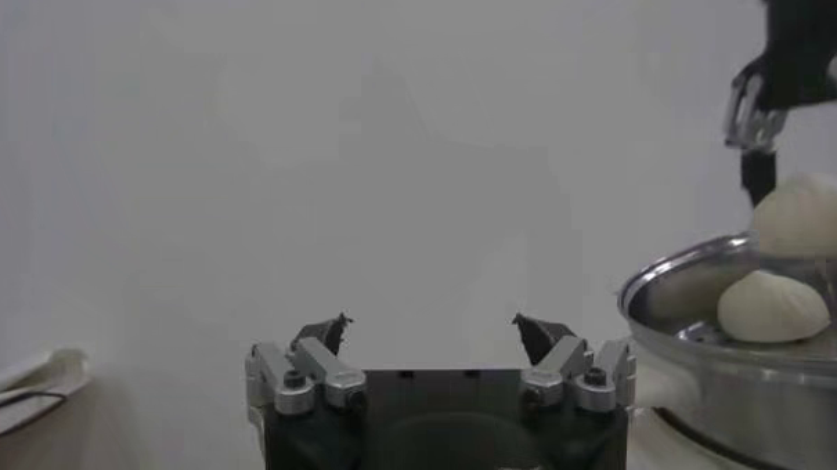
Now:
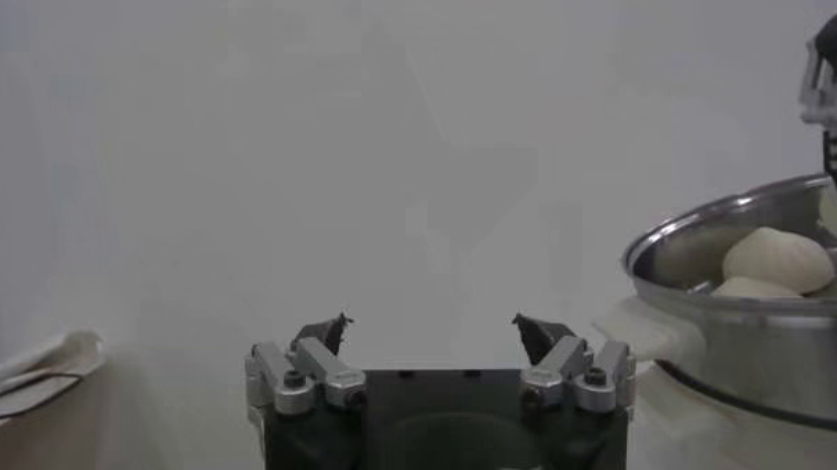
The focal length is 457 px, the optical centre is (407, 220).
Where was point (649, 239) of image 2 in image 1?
[644, 278]
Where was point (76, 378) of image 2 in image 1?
[59, 397]
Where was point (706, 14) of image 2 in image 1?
[702, 53]
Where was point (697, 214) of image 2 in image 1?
[693, 254]
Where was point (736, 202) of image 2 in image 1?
[731, 243]
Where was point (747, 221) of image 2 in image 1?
[742, 262]
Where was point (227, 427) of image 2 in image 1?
[212, 452]
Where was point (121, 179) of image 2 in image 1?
[116, 196]
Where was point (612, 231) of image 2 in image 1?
[607, 263]
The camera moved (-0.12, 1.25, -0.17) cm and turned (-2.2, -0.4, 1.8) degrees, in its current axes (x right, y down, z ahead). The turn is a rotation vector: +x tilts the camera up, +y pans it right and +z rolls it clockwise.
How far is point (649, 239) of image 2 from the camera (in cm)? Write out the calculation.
Match in image 1: (644, 278)
Lens distortion: small
Without the rotation = (644, 278) rotated by (2.2, 0.4, -1.8) degrees = (649, 253)
Shift in y = 253 − 239 = 14 px
Pixels from centre = 253 − 220 = 33 px
Depth = (focal length × move down − pixels from centre × move ahead) / shift = (457 × 1.25 − 33 × (-0.17)) / 14 = (571.25 − (-5.61)) / 14 = 576.86 / 14 = 41.2 cm
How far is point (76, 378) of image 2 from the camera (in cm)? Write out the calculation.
Match in image 1: (59, 397)
Lens distortion: small
Without the rotation = (59, 397) rotated by (2.2, 0.4, -1.8) degrees = (74, 387)
Shift in y = 387 − 378 = 9 px, too small to triangulate
Depth by eye ≈ 60.2 cm
